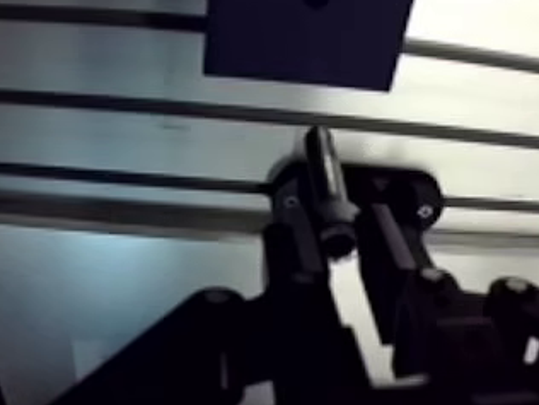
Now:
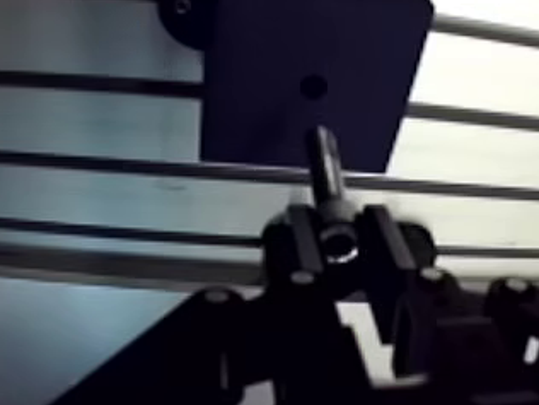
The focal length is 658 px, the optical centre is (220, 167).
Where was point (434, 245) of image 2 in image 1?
[440, 194]
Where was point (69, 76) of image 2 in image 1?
[74, 10]
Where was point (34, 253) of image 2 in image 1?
[36, 201]
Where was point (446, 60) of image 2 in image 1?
out of view
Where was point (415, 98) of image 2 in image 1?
[412, 33]
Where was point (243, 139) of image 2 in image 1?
[247, 59]
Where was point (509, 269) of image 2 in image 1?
[515, 224]
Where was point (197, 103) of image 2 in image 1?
[200, 37]
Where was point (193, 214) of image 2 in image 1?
[196, 157]
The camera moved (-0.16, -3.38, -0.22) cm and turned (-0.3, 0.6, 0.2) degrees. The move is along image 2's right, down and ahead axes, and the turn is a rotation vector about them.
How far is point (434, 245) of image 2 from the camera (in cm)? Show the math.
Same point in image 1: (440, 194)
Lens distortion: too large to triangulate
Depth ≈ 37.8 cm
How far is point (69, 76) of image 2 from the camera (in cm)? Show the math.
Same point in image 1: (74, 10)
Lens distortion: too large to triangulate
Depth ≈ 31.0 cm
